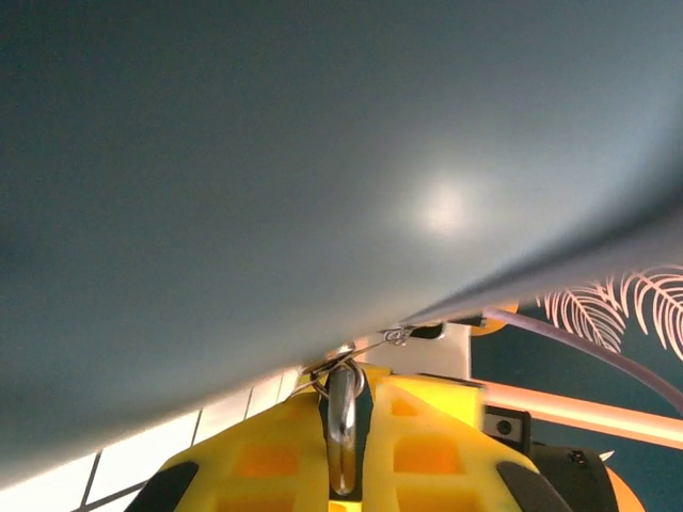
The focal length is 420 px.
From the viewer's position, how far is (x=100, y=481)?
19.8cm

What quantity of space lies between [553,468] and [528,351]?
523 mm

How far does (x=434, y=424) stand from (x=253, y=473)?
3.2cm

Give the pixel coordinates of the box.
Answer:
(268, 160)

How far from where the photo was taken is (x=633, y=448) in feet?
2.10

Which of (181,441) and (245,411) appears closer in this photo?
(181,441)

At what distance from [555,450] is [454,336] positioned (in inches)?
4.02

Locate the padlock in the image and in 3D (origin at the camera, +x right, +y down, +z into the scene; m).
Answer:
(342, 428), at (0.000, 0.029, 0.072)

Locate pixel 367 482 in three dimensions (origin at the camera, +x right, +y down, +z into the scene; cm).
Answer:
(0.4, 3.1, 5.9)

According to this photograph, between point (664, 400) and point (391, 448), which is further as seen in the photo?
point (664, 400)

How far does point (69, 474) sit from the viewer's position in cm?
17.7

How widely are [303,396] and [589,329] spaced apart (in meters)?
0.75

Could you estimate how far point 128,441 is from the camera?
21.4cm

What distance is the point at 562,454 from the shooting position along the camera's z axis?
225 mm

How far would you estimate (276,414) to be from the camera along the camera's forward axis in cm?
7.9

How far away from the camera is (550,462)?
22.3 centimetres

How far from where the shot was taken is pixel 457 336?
0.20 meters

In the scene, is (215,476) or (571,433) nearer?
(215,476)

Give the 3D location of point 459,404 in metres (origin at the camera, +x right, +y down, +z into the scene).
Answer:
(0.033, 0.040, 0.115)
